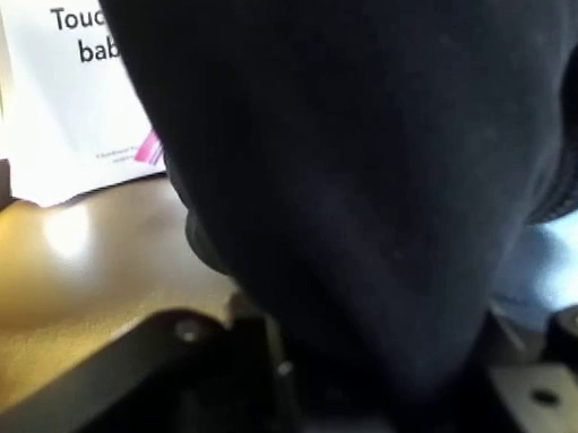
What's nearer the camera in this picture, the point at (x=138, y=230) or the point at (x=37, y=378)? -> point at (x=37, y=378)
Depth check: which is nearer the camera, the point at (x=467, y=321) or the point at (x=296, y=414)? -> point at (x=296, y=414)
Distance of the point at (x=467, y=321) relative to the point at (x=37, y=378), in inches? -> 21.7
which is deeper the point at (x=460, y=369) or the point at (x=24, y=136) -> point at (x=24, y=136)
